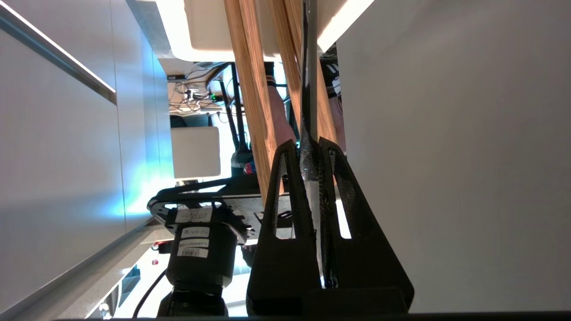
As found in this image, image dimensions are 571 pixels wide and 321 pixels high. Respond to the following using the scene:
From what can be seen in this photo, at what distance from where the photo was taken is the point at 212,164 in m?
2.574

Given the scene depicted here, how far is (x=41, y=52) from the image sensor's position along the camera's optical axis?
0.416 metres

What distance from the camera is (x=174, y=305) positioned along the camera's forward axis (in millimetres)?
332

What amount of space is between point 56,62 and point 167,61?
1110 millimetres

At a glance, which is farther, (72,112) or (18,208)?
(72,112)

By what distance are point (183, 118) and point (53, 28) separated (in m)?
2.303

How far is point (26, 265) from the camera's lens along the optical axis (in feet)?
1.134

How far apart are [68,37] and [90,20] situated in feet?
0.435

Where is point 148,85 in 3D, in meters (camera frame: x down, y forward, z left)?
(-0.293, 1.089, 0.502)

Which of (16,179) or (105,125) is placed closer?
(16,179)

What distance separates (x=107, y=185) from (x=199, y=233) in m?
0.356

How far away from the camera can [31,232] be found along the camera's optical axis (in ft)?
1.180

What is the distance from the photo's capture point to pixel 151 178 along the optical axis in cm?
98.8

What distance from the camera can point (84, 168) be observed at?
0.509 meters

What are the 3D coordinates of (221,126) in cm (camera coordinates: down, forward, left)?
(-34.6, 268.4, 56.9)

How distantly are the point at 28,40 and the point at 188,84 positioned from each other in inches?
56.89

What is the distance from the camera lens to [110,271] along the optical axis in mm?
539

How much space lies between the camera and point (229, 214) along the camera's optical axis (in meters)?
0.372

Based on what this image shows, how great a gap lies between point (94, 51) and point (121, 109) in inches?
6.66

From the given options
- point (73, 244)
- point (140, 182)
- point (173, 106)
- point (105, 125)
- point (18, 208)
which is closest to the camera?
point (18, 208)

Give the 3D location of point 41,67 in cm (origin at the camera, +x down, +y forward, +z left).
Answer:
(-13.7, 41.4, 34.1)

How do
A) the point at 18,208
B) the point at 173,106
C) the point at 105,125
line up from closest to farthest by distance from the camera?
the point at 18,208, the point at 105,125, the point at 173,106

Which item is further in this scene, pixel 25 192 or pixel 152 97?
pixel 152 97
